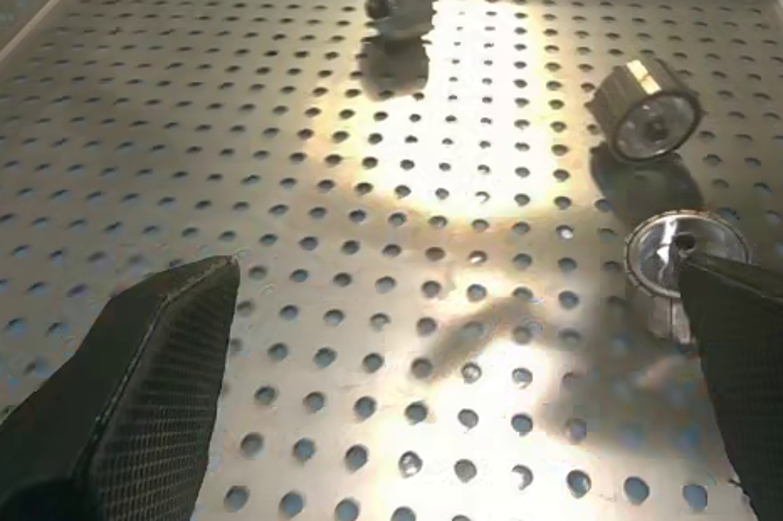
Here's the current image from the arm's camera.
How wide do my fingers need to spread to hold the metal roller @ (644, 108)? -> 37 mm.
What's the distance from my viewpoint to the metal roller @ (644, 108)? -> 239 mm.
